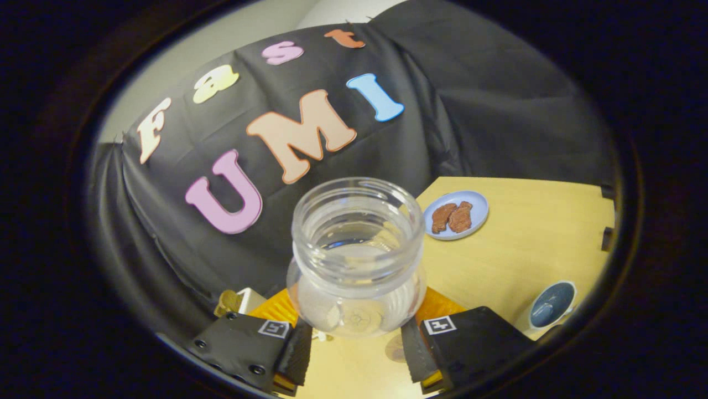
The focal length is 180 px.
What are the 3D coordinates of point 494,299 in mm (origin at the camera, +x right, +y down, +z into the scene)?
(251, 197, 219)

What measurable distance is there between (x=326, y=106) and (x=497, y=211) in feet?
2.37

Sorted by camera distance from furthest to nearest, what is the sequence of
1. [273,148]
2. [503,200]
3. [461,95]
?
[461,95]
[273,148]
[503,200]

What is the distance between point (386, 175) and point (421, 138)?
29.2 cm

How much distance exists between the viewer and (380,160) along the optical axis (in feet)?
2.33

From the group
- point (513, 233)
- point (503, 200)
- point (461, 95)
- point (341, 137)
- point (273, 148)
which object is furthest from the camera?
point (461, 95)

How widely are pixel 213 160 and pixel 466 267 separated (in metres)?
0.83

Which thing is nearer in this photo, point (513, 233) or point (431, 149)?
point (513, 233)

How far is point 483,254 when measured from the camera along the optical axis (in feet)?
1.08

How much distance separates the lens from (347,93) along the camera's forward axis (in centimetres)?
62.3

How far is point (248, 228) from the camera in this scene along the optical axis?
546 millimetres

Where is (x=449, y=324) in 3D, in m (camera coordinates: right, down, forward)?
(0.044, 0.065, 0.061)

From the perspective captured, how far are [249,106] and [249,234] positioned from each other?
53.9 cm

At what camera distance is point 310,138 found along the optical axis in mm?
591

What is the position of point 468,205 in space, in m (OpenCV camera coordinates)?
(0.326, -0.002, 0.473)

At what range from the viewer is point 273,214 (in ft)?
1.90

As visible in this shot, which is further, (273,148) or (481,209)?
(273,148)

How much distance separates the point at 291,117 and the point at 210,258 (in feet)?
2.21

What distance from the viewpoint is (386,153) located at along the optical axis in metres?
0.72

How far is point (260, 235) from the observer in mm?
567

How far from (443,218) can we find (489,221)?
14.1 cm

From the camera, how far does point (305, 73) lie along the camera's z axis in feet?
1.78

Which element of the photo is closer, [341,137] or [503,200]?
[503,200]
